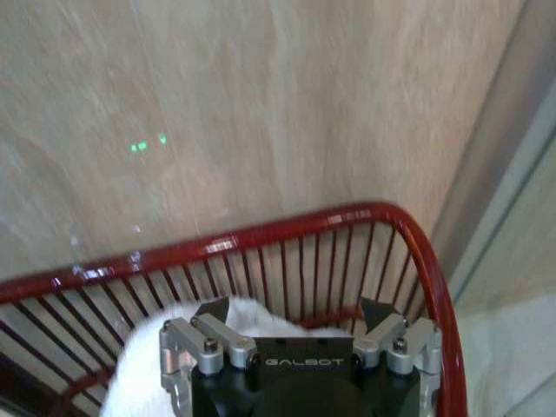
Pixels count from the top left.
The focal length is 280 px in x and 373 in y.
Am I right that the spot at x=92, y=171 is closer to the camera than the spot at x=274, y=219, or not? Return a boolean.
true
Between the spot at x=157, y=307 and the spot at x=83, y=148, which is at greater depth?
spot at x=157, y=307
Tell me how far into the scene the spot at x=79, y=198 sits, measured from the camera. (Unit: millimeters)
218
